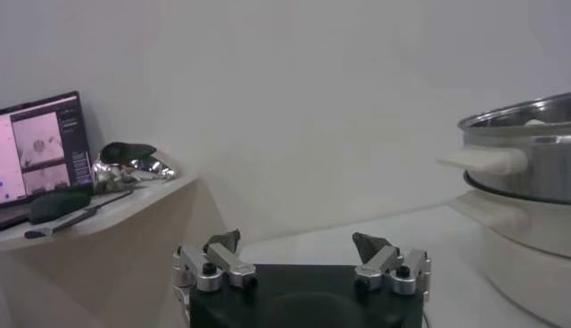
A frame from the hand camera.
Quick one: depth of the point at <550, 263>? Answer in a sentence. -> I'd say 0.285 metres.
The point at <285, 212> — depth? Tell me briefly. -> Depth: 0.732 metres.
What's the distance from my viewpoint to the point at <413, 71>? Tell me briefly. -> About 0.646 metres from the camera.
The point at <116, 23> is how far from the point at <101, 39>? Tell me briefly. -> 0.055 metres
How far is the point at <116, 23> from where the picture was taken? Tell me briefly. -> Approximately 0.690 metres.
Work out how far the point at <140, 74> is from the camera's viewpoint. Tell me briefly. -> 0.705 metres.
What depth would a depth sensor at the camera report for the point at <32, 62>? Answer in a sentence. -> The point at <32, 62> sits about 0.724 metres away.
